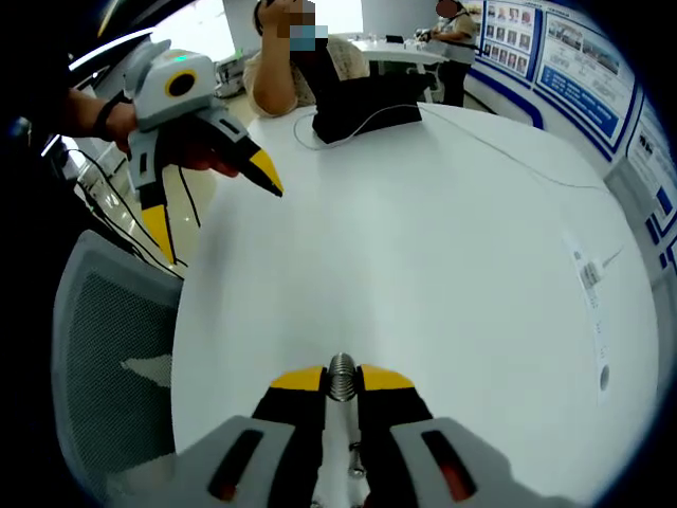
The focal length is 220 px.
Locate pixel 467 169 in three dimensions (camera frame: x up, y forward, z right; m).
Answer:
(0.151, 0.301, 0.203)

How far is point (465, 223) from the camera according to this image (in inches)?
9.80

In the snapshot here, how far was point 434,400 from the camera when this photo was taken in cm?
16.0

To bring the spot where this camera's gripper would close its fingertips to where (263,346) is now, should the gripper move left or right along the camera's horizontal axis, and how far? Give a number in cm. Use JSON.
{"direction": "left", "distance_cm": 8.1}

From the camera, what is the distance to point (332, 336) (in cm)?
19.9

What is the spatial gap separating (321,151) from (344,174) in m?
0.078

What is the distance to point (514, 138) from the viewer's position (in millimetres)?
372

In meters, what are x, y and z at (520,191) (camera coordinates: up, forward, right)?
(0.122, 0.277, 0.305)

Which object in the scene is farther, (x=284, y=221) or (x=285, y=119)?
(x=285, y=119)

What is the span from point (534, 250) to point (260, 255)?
36.1 centimetres

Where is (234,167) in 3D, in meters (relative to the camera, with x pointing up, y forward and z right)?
(0.093, 0.187, -0.107)

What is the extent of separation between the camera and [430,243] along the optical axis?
23.9 cm

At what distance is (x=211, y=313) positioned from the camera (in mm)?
215

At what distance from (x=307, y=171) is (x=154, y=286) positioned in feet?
0.889

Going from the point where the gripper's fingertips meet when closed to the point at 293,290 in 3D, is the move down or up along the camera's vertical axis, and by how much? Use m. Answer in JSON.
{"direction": "up", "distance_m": 0.033}

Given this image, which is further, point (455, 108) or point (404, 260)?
point (455, 108)

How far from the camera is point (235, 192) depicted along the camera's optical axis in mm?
311

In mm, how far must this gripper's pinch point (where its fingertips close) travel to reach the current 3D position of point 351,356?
66

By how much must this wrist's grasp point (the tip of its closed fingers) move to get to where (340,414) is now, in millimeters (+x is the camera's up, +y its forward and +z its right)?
(-71, 37, -6)

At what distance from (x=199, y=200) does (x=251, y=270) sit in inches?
68.01

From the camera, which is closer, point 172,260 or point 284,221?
point 172,260

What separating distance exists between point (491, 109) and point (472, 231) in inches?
125.18

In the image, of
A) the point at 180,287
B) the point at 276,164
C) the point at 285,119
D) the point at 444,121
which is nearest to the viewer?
the point at 180,287

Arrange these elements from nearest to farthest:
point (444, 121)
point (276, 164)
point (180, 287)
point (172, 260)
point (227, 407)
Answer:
point (172, 260)
point (227, 407)
point (180, 287)
point (276, 164)
point (444, 121)

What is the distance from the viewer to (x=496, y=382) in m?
0.157

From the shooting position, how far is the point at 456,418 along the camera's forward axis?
0.148 meters

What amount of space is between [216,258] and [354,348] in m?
0.200
